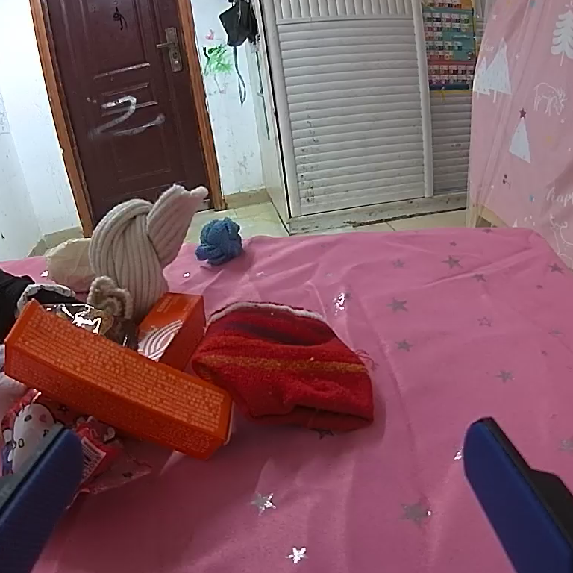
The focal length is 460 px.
What's the actual width across the red knit hat at <291, 367>?
3.0 in.
Where in the image do you see the blue yarn ball, and how far from the camera (in inches)?
<221, 238>, 13.2 in
Checking: how far is the red wrapper at <99, 455> from my camera right now?
6.0 in.
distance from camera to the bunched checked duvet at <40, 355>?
Not found.
